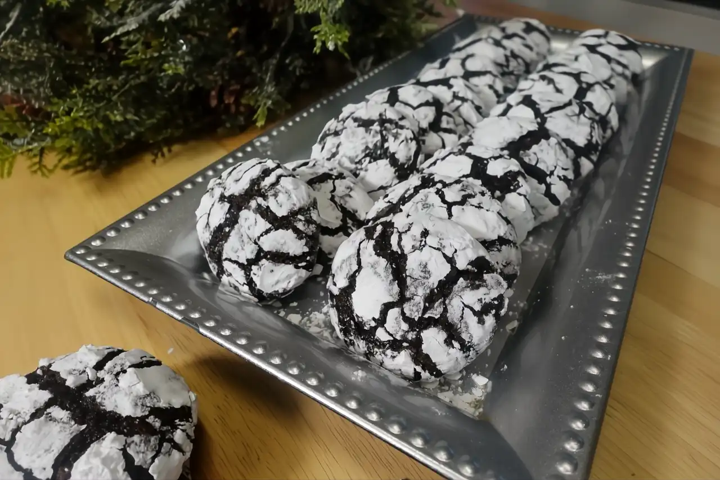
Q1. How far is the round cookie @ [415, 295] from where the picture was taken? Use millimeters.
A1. 220 mm

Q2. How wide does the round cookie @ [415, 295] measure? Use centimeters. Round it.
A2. 6 cm

